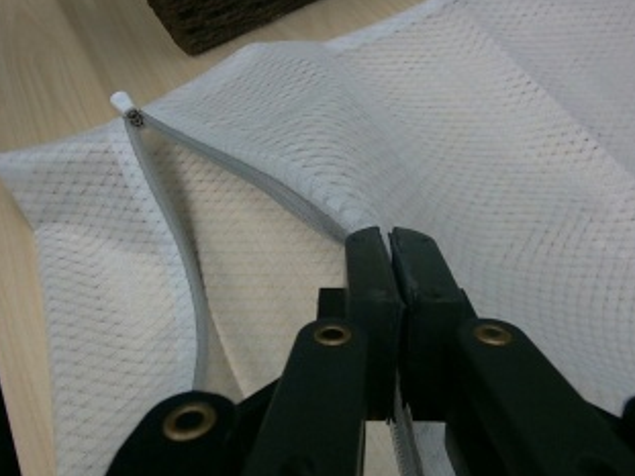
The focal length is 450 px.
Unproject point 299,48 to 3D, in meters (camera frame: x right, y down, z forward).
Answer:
(-0.011, -0.115, 0.269)

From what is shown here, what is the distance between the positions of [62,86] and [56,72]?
15 millimetres

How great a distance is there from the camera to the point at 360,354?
6.7 cm

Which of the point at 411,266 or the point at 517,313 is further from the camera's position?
the point at 517,313

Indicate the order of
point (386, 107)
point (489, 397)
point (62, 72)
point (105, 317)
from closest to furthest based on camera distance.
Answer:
point (489, 397), point (105, 317), point (386, 107), point (62, 72)

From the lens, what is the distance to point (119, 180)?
22.9cm

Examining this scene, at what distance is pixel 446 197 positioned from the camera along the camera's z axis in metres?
0.23

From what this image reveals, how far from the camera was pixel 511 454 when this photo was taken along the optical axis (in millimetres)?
51

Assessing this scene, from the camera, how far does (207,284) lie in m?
0.23

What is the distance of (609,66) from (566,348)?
18.6 cm

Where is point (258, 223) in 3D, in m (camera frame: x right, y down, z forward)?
(-0.031, -0.008, 0.236)

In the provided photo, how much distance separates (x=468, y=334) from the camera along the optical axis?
7.0 centimetres

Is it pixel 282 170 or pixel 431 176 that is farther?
pixel 431 176

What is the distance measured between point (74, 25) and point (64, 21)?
0.034ft

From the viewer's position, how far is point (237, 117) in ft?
0.77

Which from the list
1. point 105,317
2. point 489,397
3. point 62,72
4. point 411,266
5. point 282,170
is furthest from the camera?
point 62,72

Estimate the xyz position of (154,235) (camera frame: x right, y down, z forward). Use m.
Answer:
(-0.081, -0.001, 0.227)

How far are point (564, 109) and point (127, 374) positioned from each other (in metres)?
0.27

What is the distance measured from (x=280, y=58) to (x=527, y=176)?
0.16 meters

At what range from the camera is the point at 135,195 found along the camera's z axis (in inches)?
8.94

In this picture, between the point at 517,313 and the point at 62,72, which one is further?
the point at 62,72

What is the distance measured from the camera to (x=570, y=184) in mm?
231

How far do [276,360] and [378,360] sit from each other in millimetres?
134
